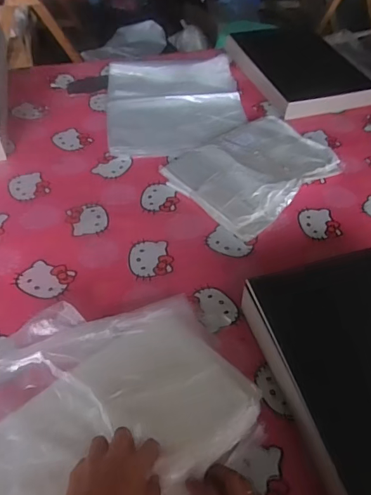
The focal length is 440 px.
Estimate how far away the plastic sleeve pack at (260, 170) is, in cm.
89.8
